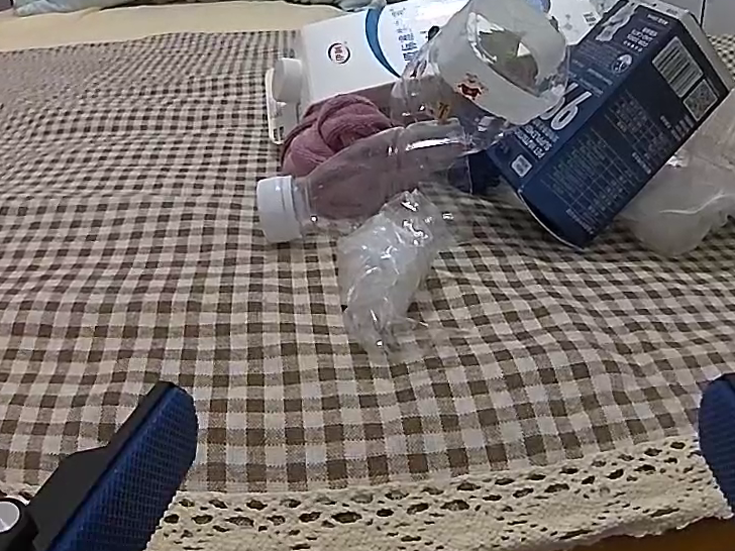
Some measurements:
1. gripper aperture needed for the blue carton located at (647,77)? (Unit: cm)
Looks like 7.2 cm.
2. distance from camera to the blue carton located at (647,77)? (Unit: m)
0.301 m, roughly.
